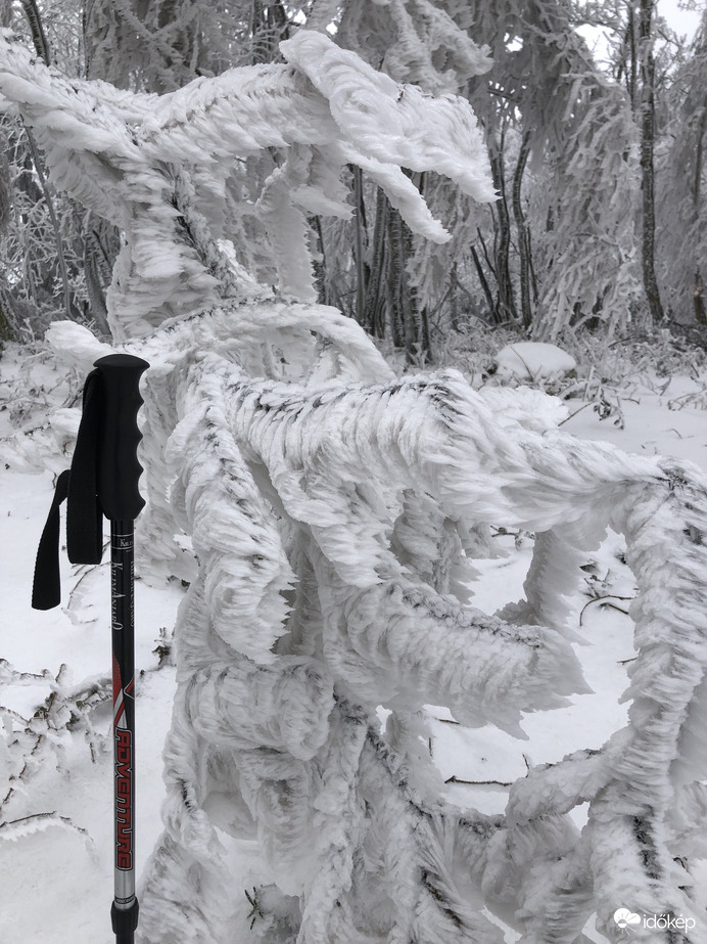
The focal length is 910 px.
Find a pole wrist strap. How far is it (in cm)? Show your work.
Location: (77, 505)
Edge pixels: (50, 608), (99, 372)
Size in the image = √((99 - 50)² + (608 - 372)²) = 241 px
Real size ≈ 19.5 cm
Depth = focal length × real size / size in the image = 910 × 19.5 / 241 = 73.6 cm
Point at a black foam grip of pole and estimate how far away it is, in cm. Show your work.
Location: (121, 436)
Edge pixels: (119, 520), (121, 354)
Size in the image = √((121 - 119)² + (520 - 354)²) = 166 px
Real size ≈ 13.5 cm
Depth = focal length × real size / size in the image = 910 × 13.5 / 166 = 74.0 cm
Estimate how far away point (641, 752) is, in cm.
62.9
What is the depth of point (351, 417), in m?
0.678
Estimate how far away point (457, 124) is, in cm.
80.7
